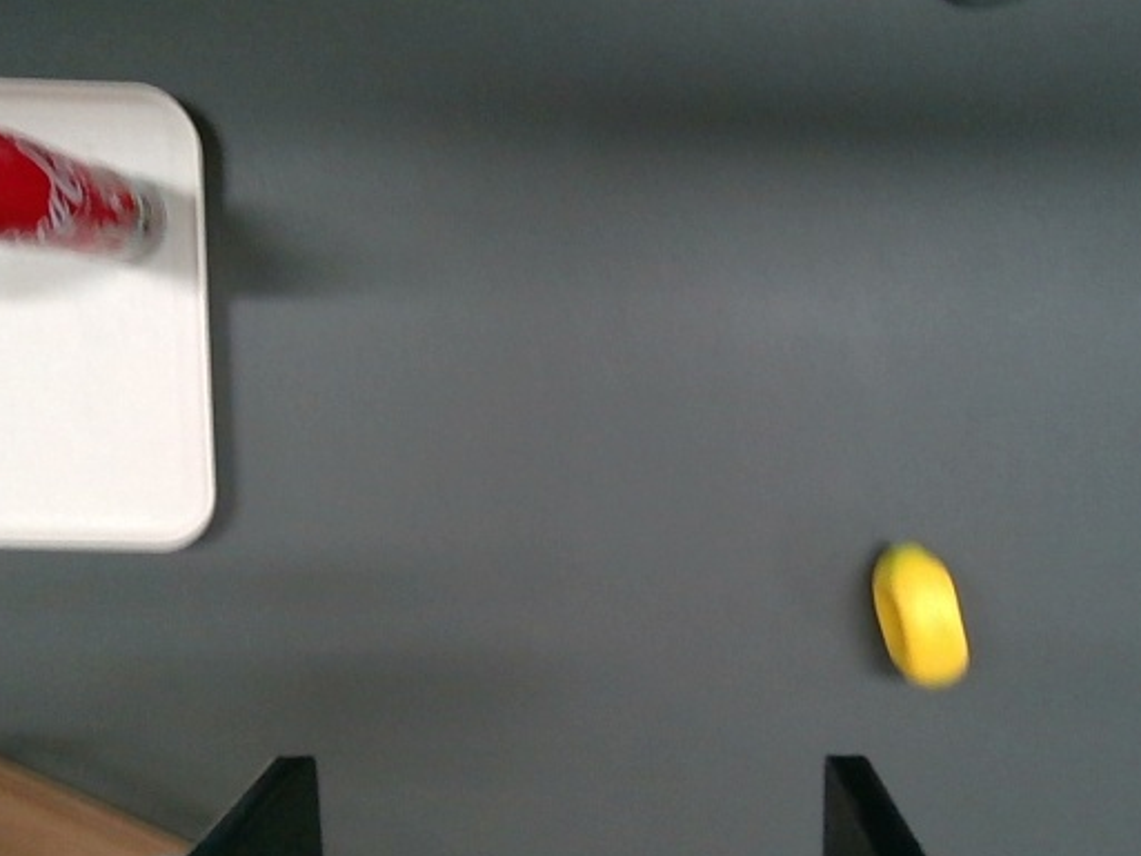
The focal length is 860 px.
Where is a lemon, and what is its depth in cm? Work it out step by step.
Position in the image: (917, 612)
Endpoints: (899, 542), (939, 688)
Apparent span = sqrt((939 - 899)^2 + (688 - 542)^2) = 151 px
Real span ≈ 9.1 cm
Depth = focal length * real span / apparent span = 860 * 9.1 / 151 = 51.8 cm
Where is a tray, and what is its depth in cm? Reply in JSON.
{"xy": [50, 425], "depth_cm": 51.3}
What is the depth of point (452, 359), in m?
0.520
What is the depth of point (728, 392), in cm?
53.0
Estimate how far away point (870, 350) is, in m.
0.530
